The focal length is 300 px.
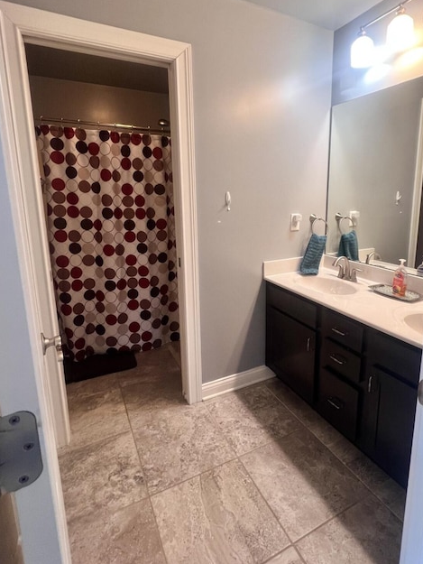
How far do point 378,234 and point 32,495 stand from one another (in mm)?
2050

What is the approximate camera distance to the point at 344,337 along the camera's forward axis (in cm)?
151

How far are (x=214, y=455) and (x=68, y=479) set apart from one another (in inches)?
27.8

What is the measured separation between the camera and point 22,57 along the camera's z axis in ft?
4.31

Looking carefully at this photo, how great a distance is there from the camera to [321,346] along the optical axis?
169cm

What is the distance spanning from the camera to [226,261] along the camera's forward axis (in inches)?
77.2

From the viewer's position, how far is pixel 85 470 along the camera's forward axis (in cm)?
167

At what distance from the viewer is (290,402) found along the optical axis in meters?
2.06

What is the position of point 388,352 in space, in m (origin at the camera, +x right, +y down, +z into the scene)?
(0.75, 0.29, 1.28)

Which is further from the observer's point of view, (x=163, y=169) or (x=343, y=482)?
(x=163, y=169)

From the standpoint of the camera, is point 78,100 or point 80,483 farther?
point 78,100

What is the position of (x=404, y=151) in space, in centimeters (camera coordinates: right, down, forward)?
(114, -77, 164)

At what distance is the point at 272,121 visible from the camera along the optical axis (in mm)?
1831

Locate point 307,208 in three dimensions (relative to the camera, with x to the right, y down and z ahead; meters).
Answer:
(0.69, -0.54, 2.11)

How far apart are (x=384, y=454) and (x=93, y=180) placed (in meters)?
2.53

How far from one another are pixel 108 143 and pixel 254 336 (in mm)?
1850

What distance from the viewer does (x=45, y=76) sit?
2.41m

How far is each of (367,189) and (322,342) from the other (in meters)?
1.07

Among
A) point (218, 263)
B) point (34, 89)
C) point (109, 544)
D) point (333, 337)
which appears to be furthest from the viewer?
point (34, 89)

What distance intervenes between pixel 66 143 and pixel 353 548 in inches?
110

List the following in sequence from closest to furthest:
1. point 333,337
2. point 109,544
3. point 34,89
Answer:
point 109,544
point 333,337
point 34,89

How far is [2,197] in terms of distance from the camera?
1.14 feet

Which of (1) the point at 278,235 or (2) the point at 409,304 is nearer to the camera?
(2) the point at 409,304
